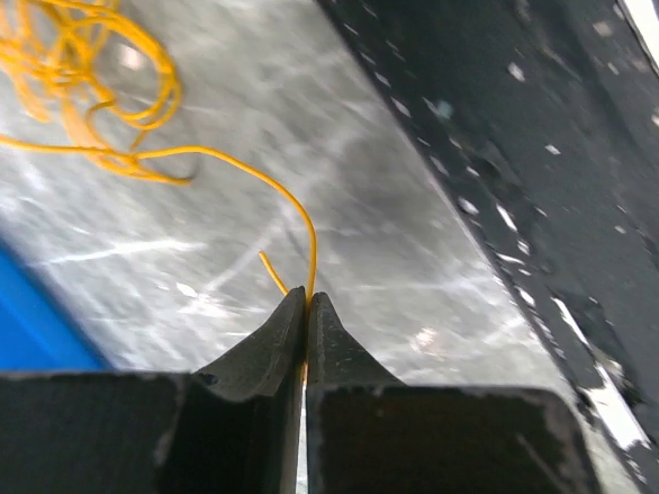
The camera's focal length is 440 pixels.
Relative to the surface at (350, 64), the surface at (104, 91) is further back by 4 cm.
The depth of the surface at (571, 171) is 13 cm.
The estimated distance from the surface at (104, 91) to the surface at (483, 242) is 16 cm.
